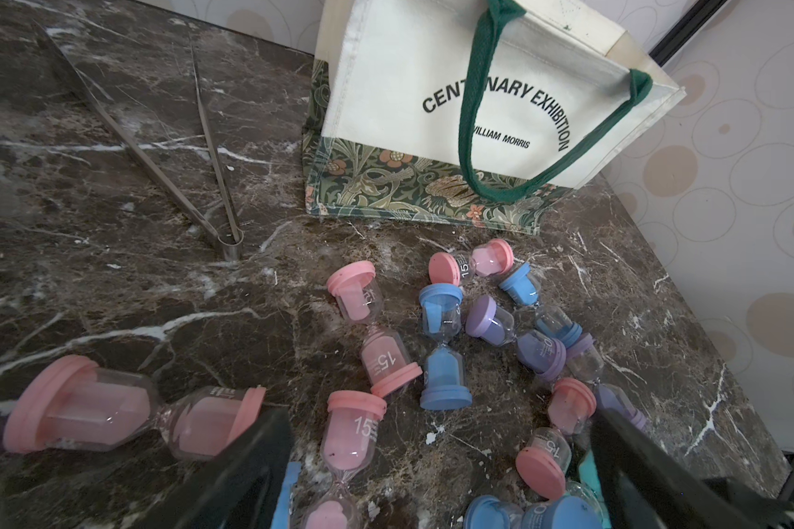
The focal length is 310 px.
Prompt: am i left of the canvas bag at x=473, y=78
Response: Yes.

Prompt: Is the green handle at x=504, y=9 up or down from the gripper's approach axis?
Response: Up.

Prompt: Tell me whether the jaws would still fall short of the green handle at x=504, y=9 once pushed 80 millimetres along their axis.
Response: Yes.

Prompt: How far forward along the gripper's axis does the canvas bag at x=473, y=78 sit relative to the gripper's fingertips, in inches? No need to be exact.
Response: 7 inches.

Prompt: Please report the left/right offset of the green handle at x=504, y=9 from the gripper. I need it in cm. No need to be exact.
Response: Right: 4 centimetres.

